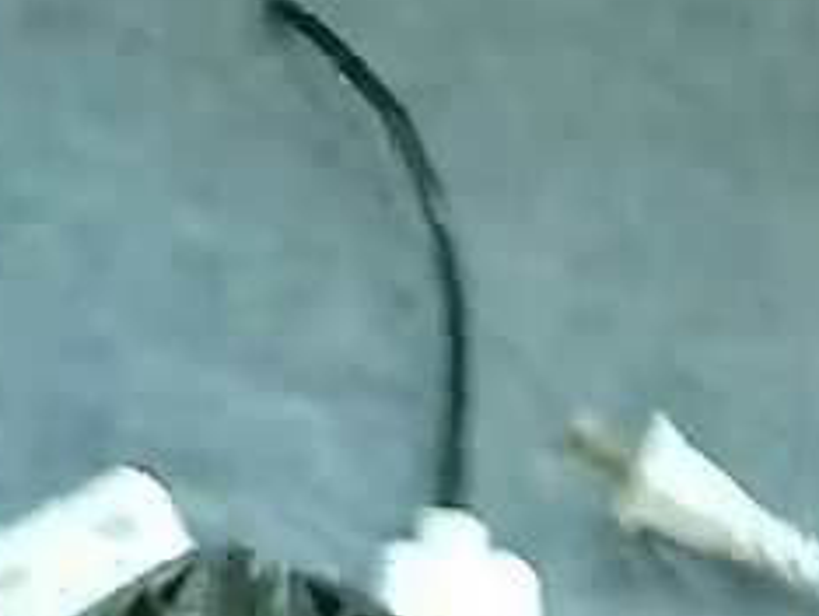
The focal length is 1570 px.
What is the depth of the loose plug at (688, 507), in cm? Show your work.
Physical span ≈ 5.0 cm
Opposite edges: (579, 418), (783, 584)
Span in the image = √((783 - 579)² + (584 - 418)²) = 263 px
Distance from the camera = focal length · physical span / span in the image = 1570 · 5.0 / 263 = 29.8 cm
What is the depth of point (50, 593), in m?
0.290
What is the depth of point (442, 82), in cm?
33.7
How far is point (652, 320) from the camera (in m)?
0.322
